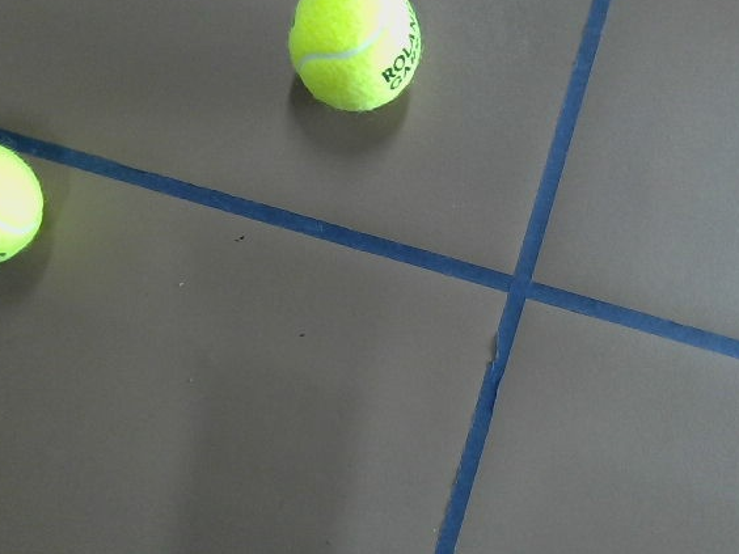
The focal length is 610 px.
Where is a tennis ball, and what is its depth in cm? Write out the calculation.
Position in the image: (354, 36)
Opposite edges: (288, 40), (421, 40)
Size in pixels = 421 - 288 = 133 px
Physical size ~ 6.5 cm
Distance from the camera = focal length * physical size / size in pixels = 610 * 6.5 / 133 = 29.8 cm
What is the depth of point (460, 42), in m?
0.348
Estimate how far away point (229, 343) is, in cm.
34.2
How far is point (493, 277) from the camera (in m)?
0.342
